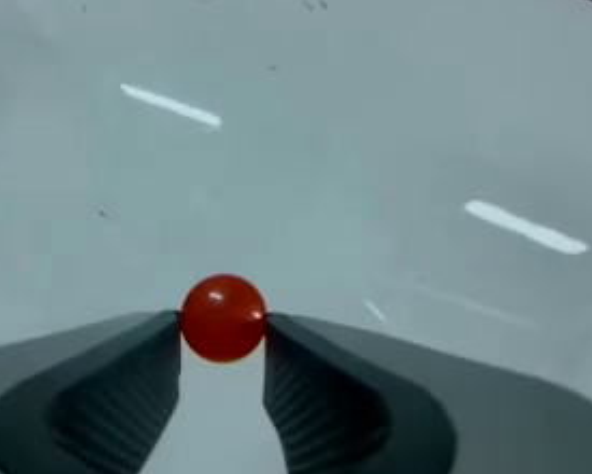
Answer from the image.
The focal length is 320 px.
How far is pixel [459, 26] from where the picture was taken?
25.9 centimetres

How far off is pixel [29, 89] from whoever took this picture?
22.3 centimetres

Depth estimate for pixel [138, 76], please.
23.0 centimetres

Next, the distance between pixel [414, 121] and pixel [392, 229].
8.5 centimetres

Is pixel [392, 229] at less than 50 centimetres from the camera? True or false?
true

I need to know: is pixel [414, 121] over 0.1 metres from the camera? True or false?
true

